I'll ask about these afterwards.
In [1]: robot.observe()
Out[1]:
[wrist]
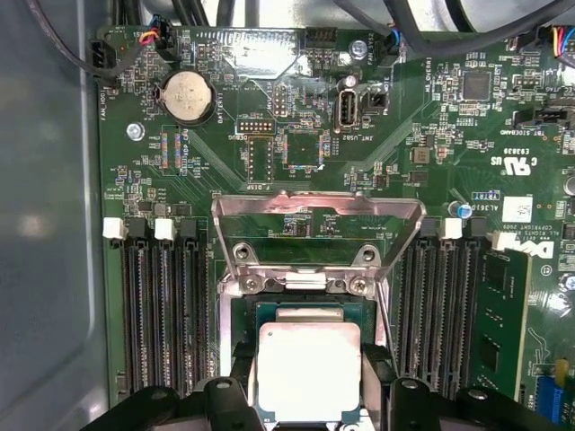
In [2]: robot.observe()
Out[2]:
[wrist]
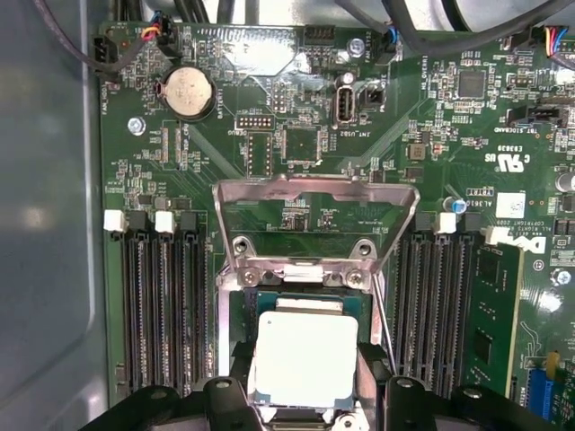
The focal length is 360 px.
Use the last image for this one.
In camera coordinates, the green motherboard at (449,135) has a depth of 15.9 centimetres.
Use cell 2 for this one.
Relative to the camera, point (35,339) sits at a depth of 12.2 centimetres.
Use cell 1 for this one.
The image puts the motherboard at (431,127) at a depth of 15.5 centimetres.
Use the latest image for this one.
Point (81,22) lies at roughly 14.3 centimetres from the camera.
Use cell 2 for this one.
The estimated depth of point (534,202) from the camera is 16.3 centimetres.
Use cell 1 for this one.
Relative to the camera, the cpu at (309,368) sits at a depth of 14.3 centimetres.
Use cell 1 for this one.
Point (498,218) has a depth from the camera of 16.0 centimetres.
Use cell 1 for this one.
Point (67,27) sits 13.4 centimetres from the camera.
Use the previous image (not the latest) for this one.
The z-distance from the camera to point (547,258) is 16.2 centimetres.
